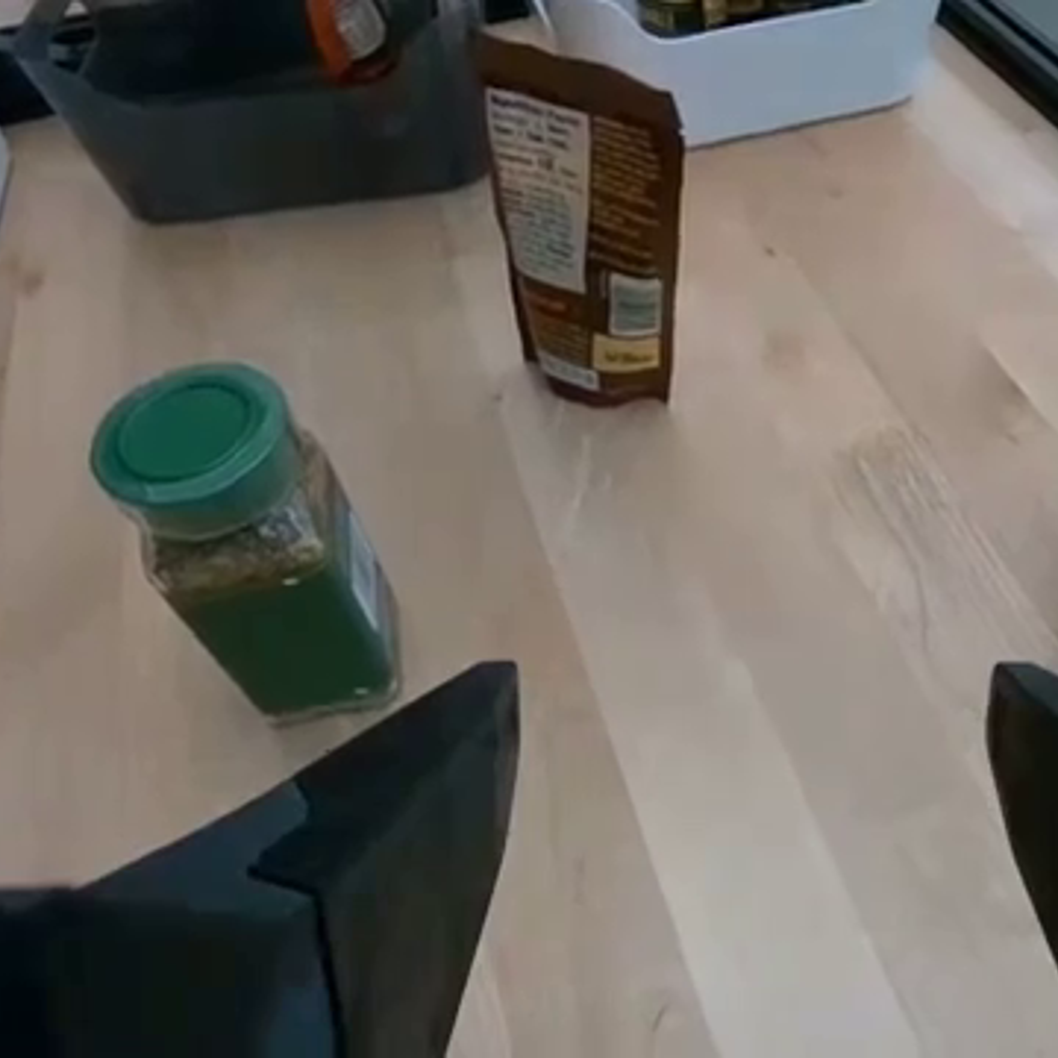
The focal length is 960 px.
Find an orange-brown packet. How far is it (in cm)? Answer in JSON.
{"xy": [583, 127], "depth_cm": 29.7}
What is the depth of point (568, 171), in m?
0.310
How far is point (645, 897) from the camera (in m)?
0.253
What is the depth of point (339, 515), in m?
0.255
